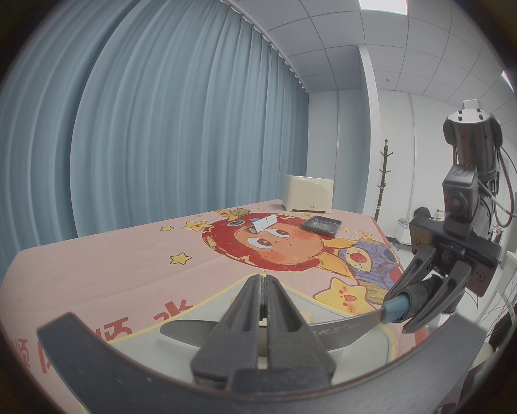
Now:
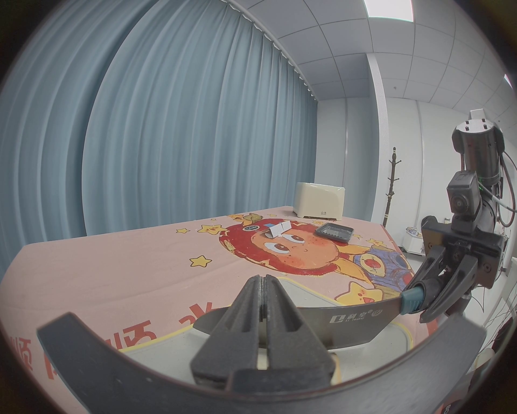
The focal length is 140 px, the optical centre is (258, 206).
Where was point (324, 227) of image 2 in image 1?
[311, 221]
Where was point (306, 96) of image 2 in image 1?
[296, 88]
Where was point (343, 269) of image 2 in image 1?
[325, 264]
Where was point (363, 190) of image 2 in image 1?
[355, 182]
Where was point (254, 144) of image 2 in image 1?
[243, 138]
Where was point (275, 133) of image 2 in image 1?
[265, 126]
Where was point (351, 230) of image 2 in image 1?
[339, 222]
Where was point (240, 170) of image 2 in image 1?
[230, 164]
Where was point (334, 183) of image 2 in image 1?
[324, 175]
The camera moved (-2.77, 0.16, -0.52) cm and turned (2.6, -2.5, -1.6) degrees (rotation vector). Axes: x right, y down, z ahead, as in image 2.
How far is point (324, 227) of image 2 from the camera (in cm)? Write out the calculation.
In image 1: (311, 221)
Lens distortion: small
Without the rotation = (311, 221) rotated by (-2.6, 2.5, 1.6) degrees = (318, 229)
Disparity in x = 318 - 324 = -6 px, too small to triangulate
Depth ~ 45.6 cm
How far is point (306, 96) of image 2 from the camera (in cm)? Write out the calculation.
In image 1: (296, 88)
Lens distortion: too large to triangulate
Depth ~ 204.2 cm
